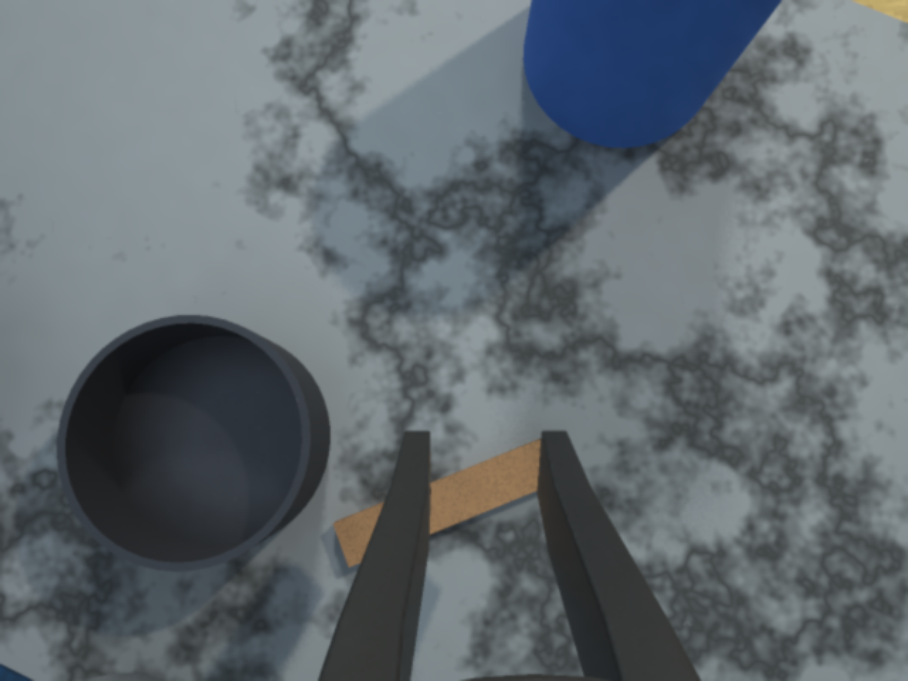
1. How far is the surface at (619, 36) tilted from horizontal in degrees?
90 degrees
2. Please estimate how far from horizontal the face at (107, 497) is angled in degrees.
89 degrees
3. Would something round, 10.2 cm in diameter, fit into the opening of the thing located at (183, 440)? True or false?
false
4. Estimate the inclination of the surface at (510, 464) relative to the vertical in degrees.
90 degrees
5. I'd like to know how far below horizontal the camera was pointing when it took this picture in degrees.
83 degrees
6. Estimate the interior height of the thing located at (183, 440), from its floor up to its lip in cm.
2.7 cm
